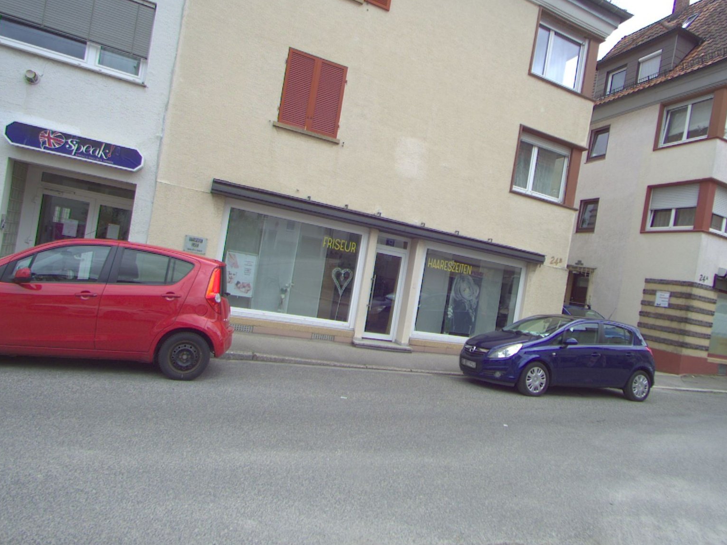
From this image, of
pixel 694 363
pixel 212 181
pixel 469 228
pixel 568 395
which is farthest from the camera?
pixel 694 363

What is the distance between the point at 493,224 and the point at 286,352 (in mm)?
5988

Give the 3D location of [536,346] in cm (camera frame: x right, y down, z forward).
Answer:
(297, 123, 787)

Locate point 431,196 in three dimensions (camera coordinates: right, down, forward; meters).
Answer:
(1.61, -1.72, 10.96)

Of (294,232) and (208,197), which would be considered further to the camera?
(294,232)

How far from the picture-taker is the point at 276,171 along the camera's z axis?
982cm

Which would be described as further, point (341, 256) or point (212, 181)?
point (341, 256)

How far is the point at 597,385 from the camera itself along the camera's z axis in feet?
27.0

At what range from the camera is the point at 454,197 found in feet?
36.6

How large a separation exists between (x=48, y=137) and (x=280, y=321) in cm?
506

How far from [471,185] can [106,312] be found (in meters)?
8.30

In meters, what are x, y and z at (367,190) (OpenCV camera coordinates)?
(0.10, -1.75, 10.47)

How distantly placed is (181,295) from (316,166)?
16.2ft

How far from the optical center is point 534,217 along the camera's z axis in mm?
11950

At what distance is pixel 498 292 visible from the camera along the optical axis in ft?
40.2

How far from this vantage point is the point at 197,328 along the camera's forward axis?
597cm

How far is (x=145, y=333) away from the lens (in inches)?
228

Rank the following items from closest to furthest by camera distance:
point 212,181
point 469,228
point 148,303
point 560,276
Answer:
1. point 148,303
2. point 212,181
3. point 469,228
4. point 560,276

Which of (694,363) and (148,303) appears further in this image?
(694,363)

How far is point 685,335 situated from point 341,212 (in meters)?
11.8

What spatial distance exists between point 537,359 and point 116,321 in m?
6.24

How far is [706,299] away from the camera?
46.7 feet

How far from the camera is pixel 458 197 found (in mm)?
11203
